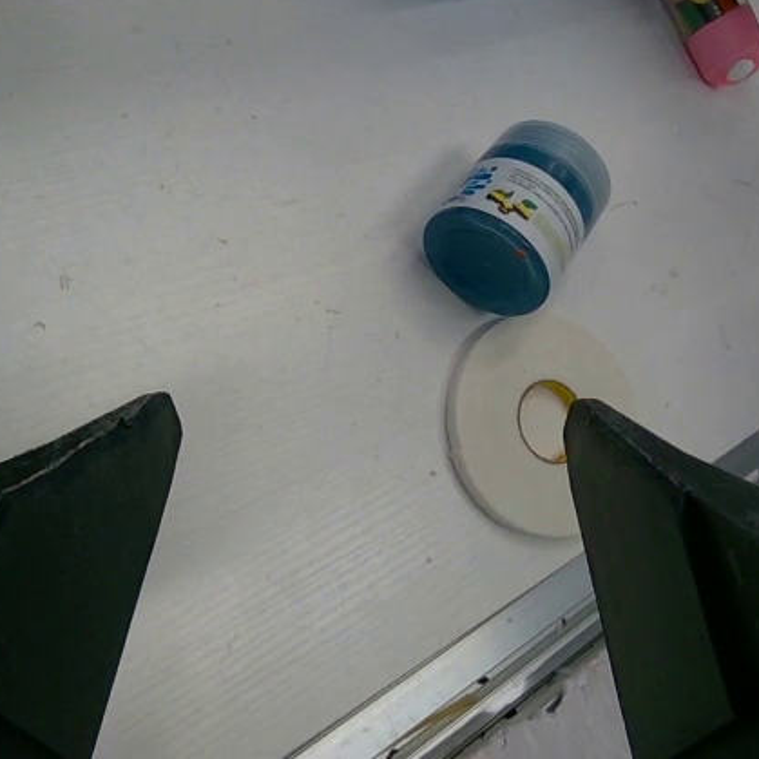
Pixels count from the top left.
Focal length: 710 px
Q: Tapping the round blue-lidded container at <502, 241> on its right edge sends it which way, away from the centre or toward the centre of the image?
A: Toward the centre.
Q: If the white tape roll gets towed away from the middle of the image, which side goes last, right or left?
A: Left.
